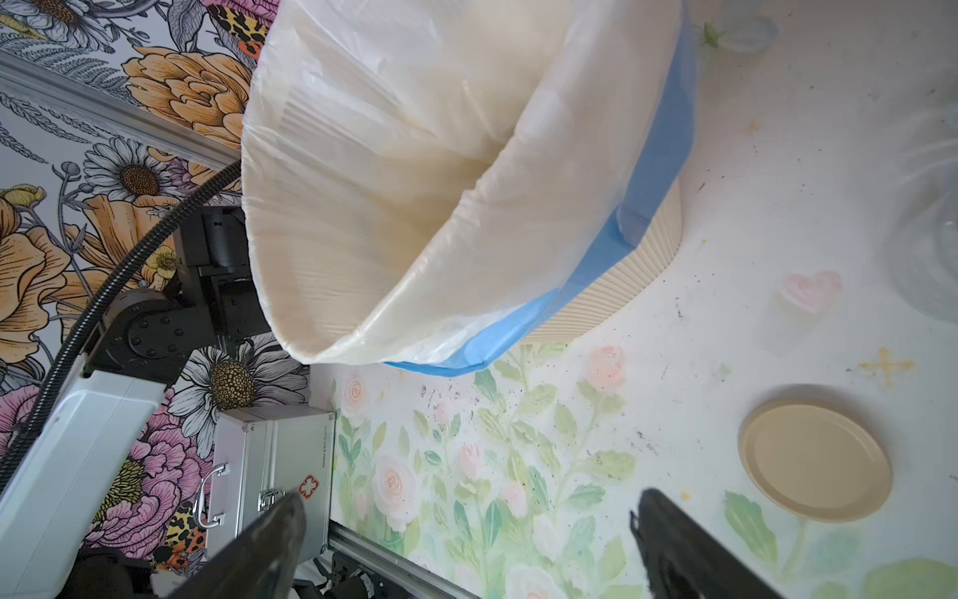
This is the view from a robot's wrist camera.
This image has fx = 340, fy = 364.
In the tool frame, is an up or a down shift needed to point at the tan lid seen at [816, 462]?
down
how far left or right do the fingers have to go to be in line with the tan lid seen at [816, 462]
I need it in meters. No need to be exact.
0.26 meters to the right
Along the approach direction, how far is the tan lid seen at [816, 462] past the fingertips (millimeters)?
approximately 121 millimeters
